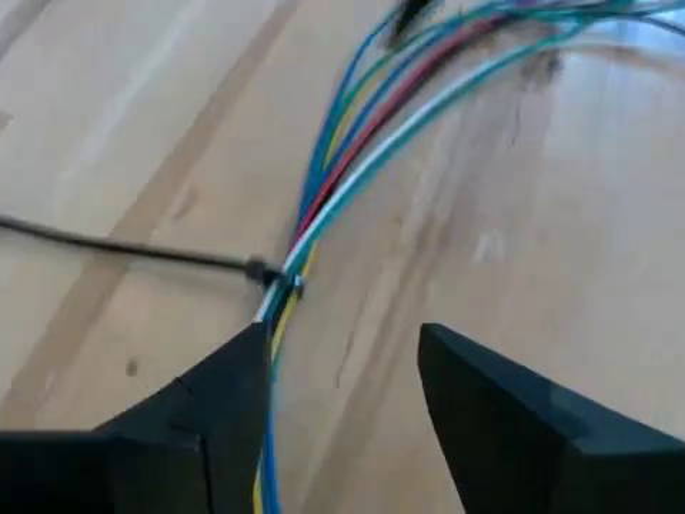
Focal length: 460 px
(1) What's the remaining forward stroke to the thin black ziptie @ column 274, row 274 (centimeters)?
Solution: 6.9 cm
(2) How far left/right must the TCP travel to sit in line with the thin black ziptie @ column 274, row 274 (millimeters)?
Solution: left 16 mm
